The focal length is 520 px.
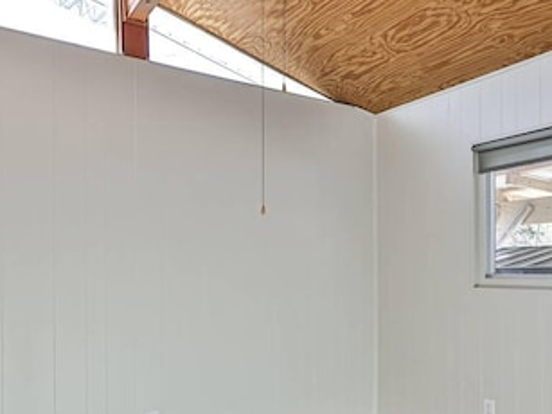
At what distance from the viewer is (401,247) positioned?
3592 mm

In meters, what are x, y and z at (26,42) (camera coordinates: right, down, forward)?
(-1.19, -0.78, 2.83)

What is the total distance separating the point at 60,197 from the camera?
281 cm

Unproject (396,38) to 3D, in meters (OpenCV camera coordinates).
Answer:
(0.68, -0.92, 2.94)

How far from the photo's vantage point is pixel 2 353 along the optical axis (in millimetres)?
2594

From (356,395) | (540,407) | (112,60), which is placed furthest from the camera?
(356,395)

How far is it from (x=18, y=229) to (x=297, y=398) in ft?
6.31

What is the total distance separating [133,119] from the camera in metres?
3.03

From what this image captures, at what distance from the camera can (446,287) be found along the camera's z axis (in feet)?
10.5

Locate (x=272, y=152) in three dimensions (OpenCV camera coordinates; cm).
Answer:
(0, -34, 346)

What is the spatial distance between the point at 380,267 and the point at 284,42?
1660mm

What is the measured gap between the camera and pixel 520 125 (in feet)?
9.33

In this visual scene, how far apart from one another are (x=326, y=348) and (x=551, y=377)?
1503 millimetres

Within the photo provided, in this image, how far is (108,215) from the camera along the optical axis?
2.90m

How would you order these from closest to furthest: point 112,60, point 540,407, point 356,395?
point 540,407 < point 112,60 < point 356,395

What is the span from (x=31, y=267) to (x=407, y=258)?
228cm

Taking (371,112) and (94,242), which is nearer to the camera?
(94,242)

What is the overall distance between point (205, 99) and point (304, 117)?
71 centimetres

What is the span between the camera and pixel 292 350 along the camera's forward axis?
338 cm

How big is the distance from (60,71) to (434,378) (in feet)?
9.21

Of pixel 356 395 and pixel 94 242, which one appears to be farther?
pixel 356 395

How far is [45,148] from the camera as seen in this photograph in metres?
2.81

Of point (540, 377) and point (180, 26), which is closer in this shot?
point (540, 377)
